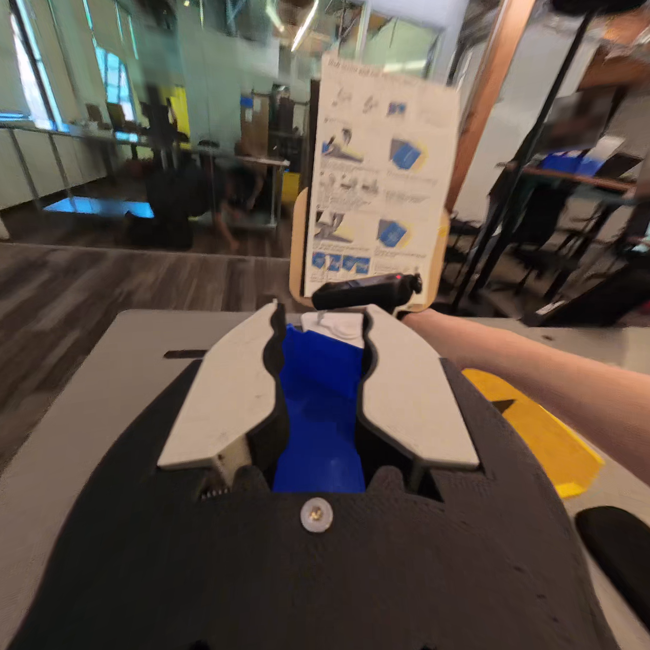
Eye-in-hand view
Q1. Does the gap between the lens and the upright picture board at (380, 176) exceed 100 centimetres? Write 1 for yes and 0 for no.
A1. 0

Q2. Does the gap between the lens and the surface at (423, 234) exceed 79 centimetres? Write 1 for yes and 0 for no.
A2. 0

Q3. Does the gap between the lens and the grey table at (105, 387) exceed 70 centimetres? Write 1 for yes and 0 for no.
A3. 0

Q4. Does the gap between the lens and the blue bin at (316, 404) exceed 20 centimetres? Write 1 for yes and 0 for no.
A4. 1

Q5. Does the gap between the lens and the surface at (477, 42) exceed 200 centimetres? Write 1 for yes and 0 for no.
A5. 1

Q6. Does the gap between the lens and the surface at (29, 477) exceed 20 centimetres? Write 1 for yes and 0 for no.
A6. 1

